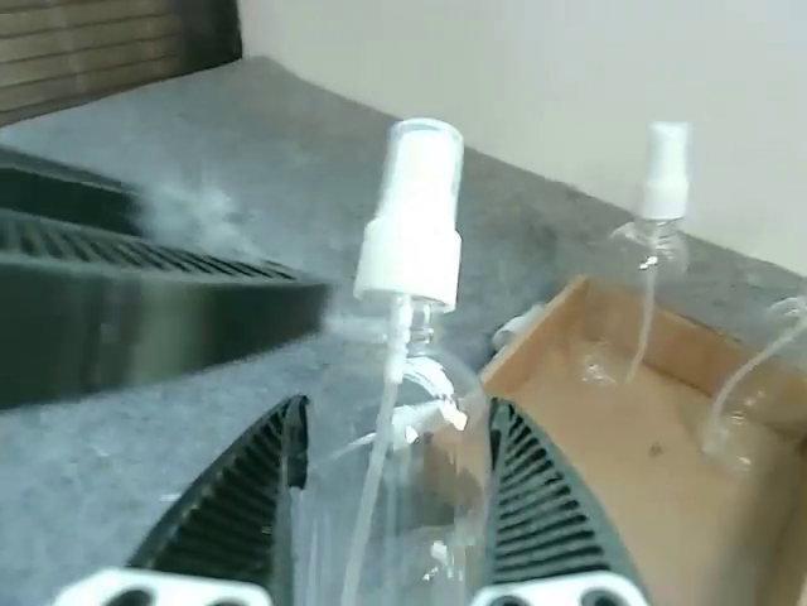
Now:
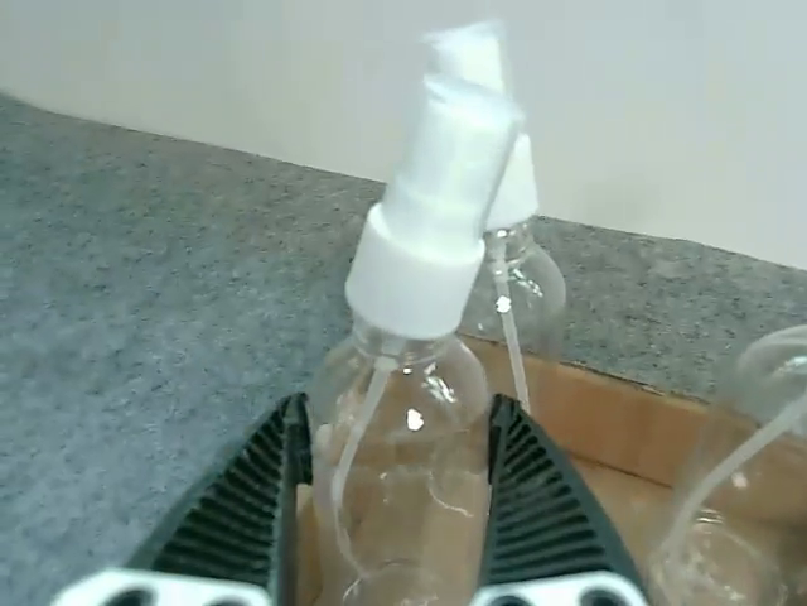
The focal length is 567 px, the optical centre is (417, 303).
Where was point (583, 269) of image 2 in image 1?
[692, 268]
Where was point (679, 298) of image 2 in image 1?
[758, 300]
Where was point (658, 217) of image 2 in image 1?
[756, 243]
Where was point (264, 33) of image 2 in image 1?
[492, 61]
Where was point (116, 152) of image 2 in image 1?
[359, 123]
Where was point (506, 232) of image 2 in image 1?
[663, 222]
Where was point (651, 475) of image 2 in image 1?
[710, 390]
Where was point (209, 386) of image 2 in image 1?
hidden
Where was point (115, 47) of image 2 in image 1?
[373, 47]
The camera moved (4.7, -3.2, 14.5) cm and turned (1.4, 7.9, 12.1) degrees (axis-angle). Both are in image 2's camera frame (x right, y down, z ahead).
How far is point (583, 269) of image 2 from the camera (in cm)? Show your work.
In image 1: (692, 268)
Lens distortion: small
Corrected for the turn = (692, 268) rotated by (-1.4, -7.9, -12.1) degrees = (590, 238)
Shift in y = 238 − 269 = -31 px
Pixels from centre = 238 − 303 = -65 px
Depth = (focal length × move down − pixels from centre × move ahead) / shift = (567 × (-3.2) − (-65) × 14.5) / (-31) = (-1814.4 − (-942.5)) / (-31) = -871.9 / (-31) = 28.1 cm
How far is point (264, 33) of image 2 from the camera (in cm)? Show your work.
In image 1: (492, 61)
Lens distortion: small
Corrected for the turn = (492, 61) rotated by (-1.4, -7.9, -12.1) degrees = (363, 76)
Shift in x = 363 − 264 = 99 px
Pixels from centre = 363 − 417 = -54 px
Depth = (focal length × move right − pixels from centre × move ahead) / shift = (567 × 4.7 − (-54) × 14.5) / 99 = (2664.9 − (-783)) / 99 = 3447.9 / 99 = 34.8 cm
